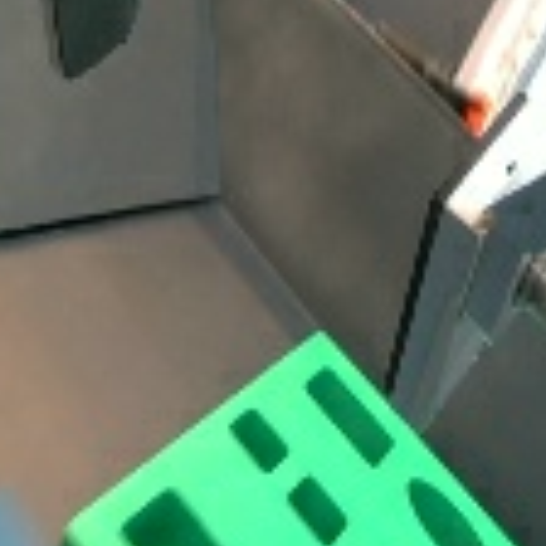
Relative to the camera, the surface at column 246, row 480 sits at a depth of 0.357 metres.
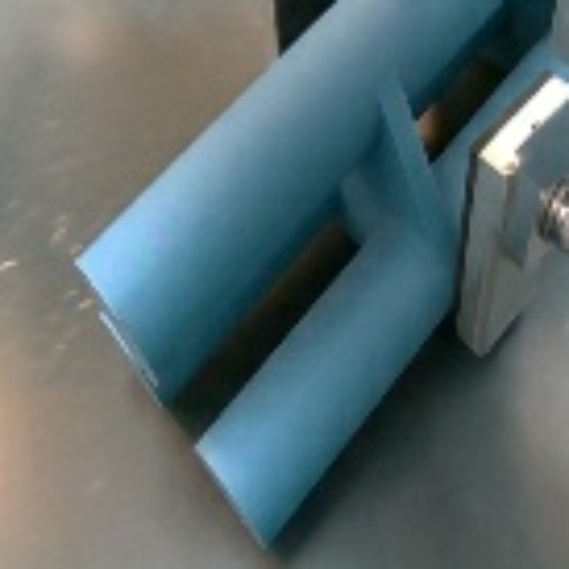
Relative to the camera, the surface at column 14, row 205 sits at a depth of 0.179 metres.
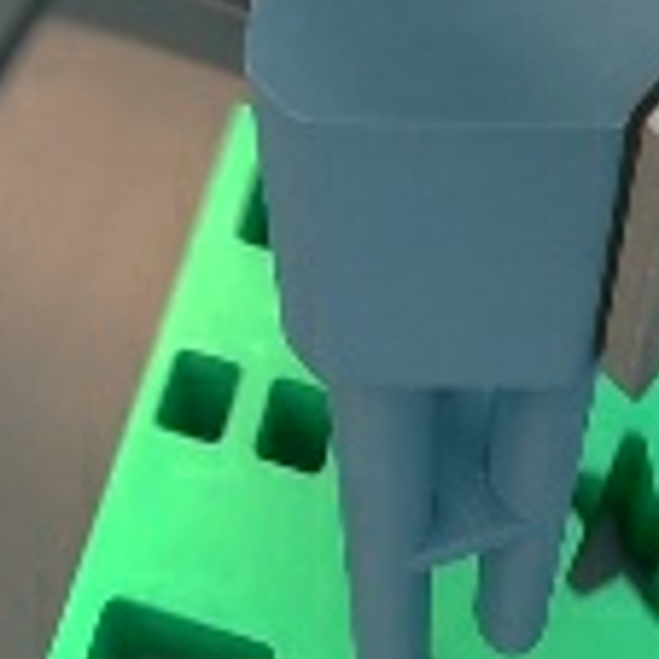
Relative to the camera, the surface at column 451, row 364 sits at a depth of 0.138 metres.
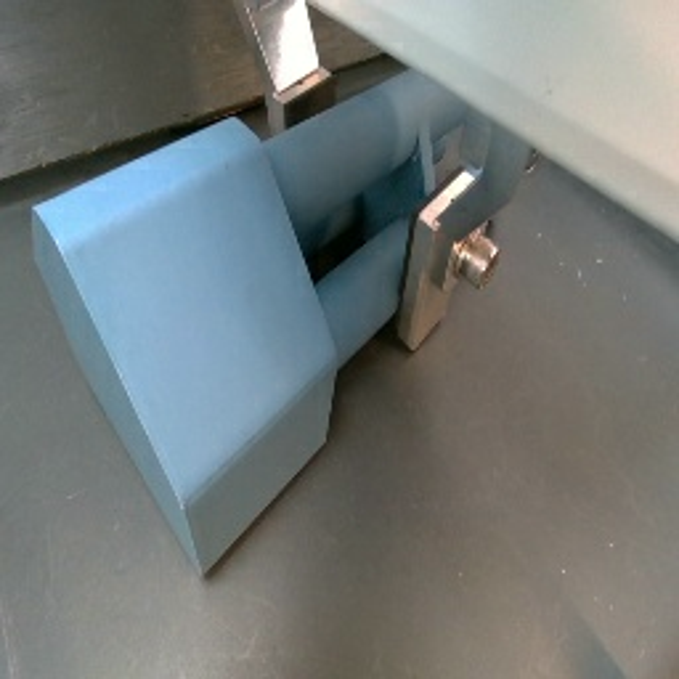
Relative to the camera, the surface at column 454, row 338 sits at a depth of 0.141 metres.
